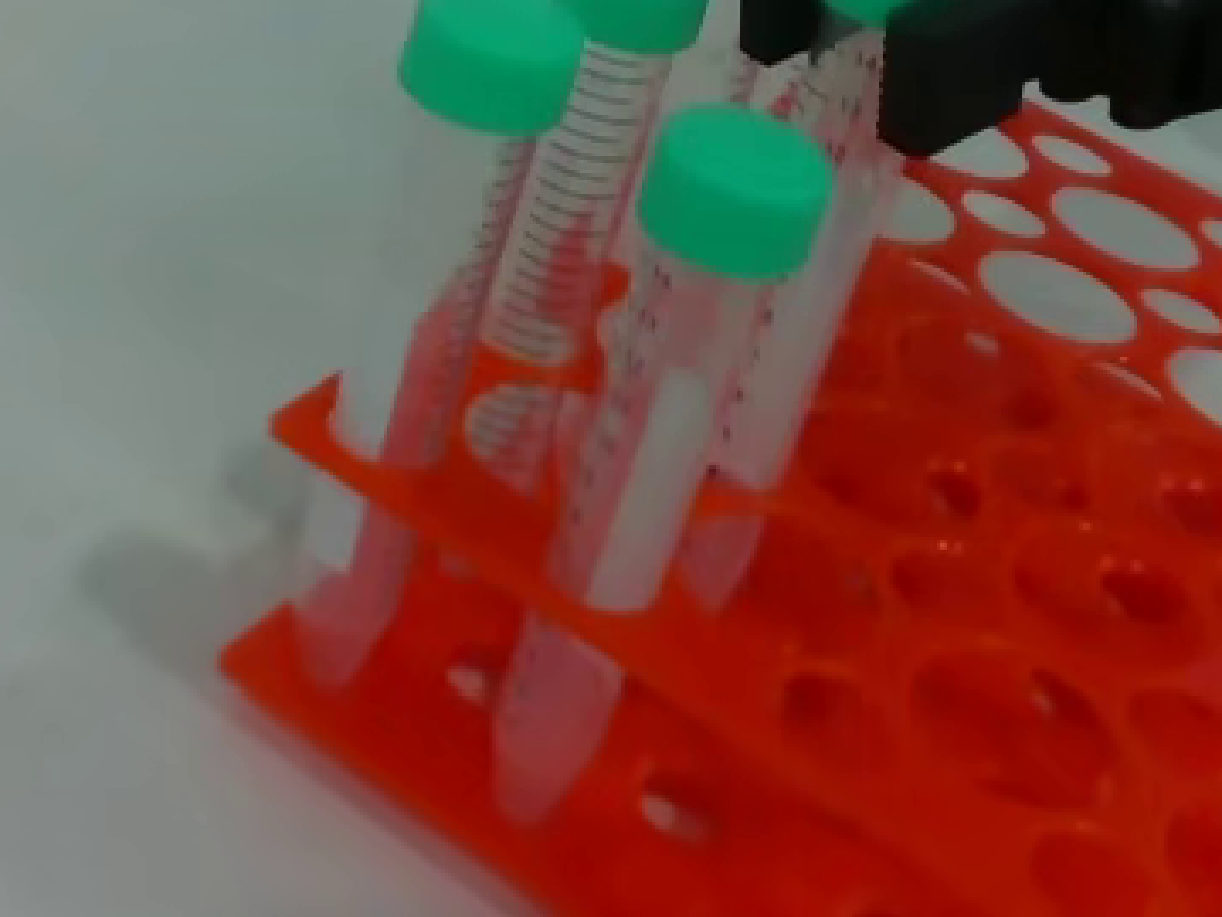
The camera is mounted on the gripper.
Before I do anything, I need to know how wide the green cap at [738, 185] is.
I'd say 0.8 inches.
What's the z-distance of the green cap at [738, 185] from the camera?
Close to 9.1 inches.
